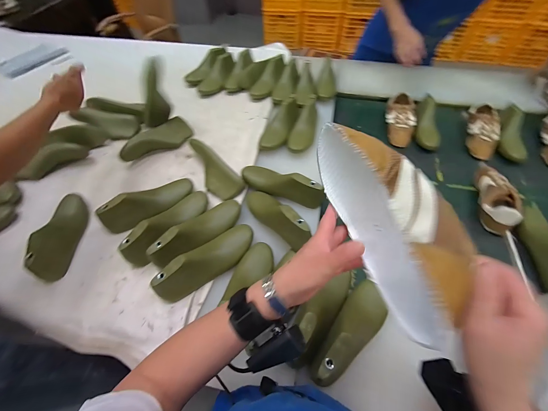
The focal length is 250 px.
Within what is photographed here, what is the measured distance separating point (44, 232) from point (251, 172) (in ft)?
1.791

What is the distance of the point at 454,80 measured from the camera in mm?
1119

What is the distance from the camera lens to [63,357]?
0.667 metres

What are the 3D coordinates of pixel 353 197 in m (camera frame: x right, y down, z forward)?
(0.098, -0.010, 0.301)

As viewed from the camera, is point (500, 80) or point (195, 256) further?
point (500, 80)

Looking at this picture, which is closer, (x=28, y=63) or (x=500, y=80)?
(x=500, y=80)

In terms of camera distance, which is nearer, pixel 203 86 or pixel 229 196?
pixel 229 196

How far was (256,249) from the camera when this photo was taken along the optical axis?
60.4 centimetres

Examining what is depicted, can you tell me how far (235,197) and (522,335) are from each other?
2.051 ft

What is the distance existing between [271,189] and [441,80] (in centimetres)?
104.5

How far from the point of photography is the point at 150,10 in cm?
175.5

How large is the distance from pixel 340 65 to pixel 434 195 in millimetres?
1065

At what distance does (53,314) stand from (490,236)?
3.723 feet

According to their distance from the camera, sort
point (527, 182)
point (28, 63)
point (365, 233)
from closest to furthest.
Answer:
point (365, 233) → point (527, 182) → point (28, 63)

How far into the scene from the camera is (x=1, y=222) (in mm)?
735

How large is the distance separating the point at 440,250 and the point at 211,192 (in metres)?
0.629

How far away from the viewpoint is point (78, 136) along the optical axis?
811 mm

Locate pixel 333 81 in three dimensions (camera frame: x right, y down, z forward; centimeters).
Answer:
(24.7, -51.5, 102.4)

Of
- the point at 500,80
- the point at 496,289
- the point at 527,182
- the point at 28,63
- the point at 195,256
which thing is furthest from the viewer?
the point at 28,63

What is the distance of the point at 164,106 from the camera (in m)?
0.872

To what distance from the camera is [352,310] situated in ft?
1.567

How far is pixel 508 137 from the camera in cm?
85.8

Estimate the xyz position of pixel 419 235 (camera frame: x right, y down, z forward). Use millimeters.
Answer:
(138, 29, 233)
